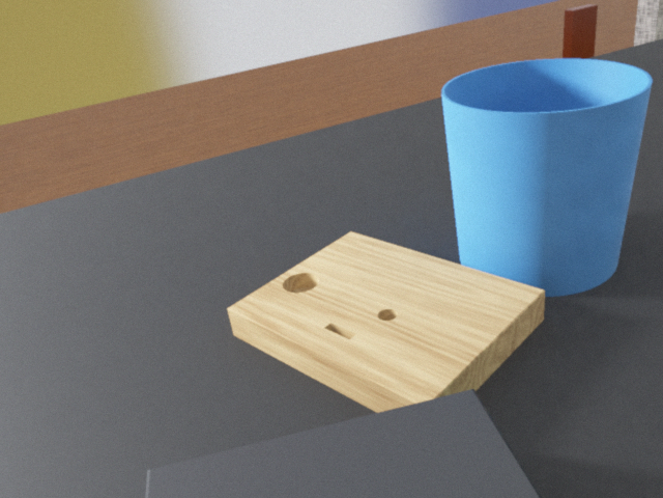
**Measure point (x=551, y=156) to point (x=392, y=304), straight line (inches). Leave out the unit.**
3.8

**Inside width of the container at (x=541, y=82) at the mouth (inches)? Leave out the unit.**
3.6

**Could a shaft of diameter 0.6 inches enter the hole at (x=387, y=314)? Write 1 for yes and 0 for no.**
0

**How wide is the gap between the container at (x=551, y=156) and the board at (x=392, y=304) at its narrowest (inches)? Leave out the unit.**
0.4

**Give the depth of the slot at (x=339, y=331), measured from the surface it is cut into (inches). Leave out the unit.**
0.2

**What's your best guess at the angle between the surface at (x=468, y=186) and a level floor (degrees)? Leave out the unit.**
86

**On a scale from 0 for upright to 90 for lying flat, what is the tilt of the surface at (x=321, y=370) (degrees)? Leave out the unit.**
0

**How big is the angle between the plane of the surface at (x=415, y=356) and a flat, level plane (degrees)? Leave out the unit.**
0

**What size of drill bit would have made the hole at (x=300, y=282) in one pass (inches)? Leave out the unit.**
0.8

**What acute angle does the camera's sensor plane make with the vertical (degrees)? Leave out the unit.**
28

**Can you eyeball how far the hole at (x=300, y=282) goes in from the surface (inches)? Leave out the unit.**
0.4

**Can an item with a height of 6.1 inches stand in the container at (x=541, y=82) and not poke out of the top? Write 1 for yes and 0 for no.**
0

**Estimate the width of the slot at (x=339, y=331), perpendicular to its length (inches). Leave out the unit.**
0.2

